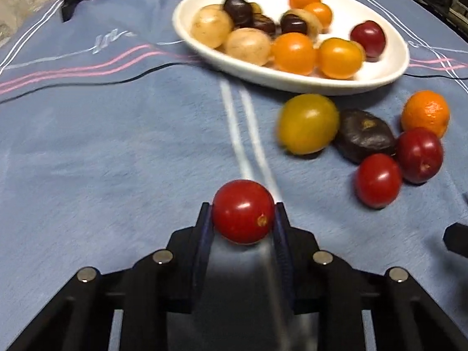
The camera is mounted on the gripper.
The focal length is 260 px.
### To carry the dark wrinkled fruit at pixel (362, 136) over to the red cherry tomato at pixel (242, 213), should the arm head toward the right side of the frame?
No

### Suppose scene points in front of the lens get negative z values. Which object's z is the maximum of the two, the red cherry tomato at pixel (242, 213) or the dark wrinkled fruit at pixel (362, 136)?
The red cherry tomato

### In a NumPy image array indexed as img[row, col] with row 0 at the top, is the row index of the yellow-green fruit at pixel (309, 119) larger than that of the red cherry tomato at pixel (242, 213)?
No

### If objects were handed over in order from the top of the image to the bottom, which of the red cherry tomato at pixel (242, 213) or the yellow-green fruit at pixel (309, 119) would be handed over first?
The yellow-green fruit

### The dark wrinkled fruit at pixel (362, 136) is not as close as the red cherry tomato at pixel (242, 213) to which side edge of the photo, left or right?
Left

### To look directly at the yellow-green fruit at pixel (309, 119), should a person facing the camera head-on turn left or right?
Left

